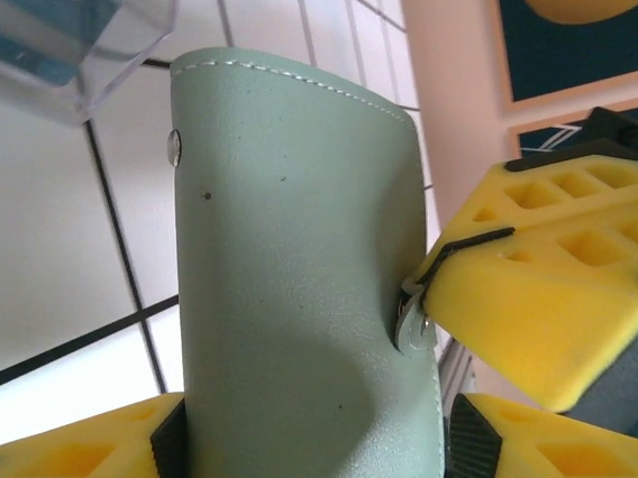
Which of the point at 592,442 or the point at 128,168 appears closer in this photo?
the point at 592,442

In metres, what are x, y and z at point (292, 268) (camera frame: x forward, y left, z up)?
(0.080, 0.005, -0.005)

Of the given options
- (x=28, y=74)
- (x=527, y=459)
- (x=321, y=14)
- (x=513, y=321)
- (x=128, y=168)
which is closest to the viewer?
(x=527, y=459)

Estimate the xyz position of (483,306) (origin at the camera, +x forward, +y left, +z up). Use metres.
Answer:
(0.088, -0.033, -0.014)

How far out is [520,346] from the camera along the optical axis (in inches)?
3.44

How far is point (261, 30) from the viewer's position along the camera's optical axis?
27.2cm

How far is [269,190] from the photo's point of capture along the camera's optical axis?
0.256ft

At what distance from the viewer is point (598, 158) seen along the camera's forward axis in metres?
0.113

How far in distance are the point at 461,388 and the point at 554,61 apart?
0.444 metres

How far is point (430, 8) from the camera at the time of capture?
0.609 m

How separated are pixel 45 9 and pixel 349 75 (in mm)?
296

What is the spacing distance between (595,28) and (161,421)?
65.9 centimetres

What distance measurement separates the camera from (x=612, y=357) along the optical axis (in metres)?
0.083

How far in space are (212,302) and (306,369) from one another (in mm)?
21

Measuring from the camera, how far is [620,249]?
8.7 cm

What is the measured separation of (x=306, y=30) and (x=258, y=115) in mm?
281

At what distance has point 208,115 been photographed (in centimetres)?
7.5

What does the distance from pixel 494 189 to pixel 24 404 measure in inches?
5.71

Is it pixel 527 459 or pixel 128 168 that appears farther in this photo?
pixel 128 168

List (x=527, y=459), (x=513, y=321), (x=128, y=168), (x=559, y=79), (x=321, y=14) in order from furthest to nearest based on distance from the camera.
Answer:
1. (x=559, y=79)
2. (x=321, y=14)
3. (x=128, y=168)
4. (x=513, y=321)
5. (x=527, y=459)

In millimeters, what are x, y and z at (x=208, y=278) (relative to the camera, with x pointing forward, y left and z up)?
(75, 19, -7)

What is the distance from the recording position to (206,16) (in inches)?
8.86

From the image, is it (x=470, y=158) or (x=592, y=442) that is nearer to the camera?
(x=592, y=442)
